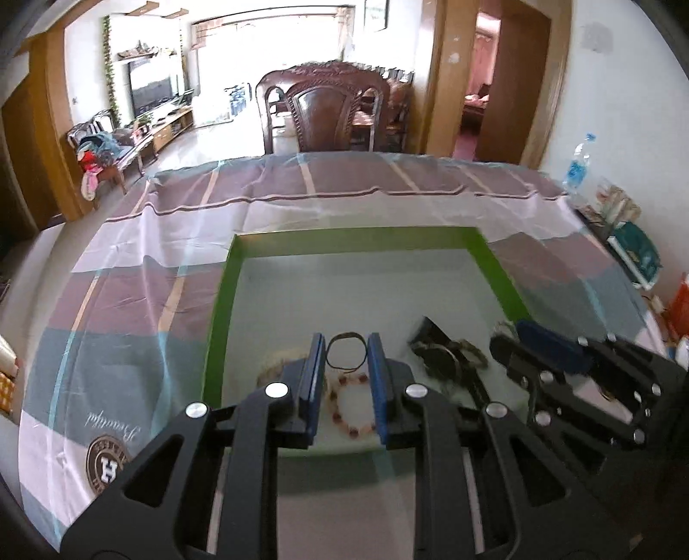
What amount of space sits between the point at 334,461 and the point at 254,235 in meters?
0.23

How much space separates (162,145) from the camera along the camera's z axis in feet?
8.98

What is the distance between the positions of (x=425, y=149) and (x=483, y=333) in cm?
214.0

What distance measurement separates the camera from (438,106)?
171.9cm

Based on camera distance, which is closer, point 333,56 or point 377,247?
point 377,247

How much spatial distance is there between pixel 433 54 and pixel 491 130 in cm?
152.4

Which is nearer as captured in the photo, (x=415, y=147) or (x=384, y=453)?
(x=384, y=453)

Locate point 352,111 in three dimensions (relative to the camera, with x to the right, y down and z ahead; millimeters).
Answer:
(25, -541, 771)

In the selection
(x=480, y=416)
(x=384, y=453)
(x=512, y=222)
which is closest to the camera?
(x=480, y=416)

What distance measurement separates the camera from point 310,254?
284 mm

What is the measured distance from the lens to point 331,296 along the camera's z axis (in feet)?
0.95

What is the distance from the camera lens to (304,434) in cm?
6.5

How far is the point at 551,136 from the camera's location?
75.5cm

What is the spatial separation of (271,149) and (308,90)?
9.60 inches

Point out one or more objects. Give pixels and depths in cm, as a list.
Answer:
- shallow green-rimmed tray [224, 301]: 21.3 cm

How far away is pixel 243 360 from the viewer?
22.8cm

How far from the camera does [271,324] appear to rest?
26.3cm

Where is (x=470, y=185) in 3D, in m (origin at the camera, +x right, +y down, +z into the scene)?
(0.283, -0.200, 0.530)
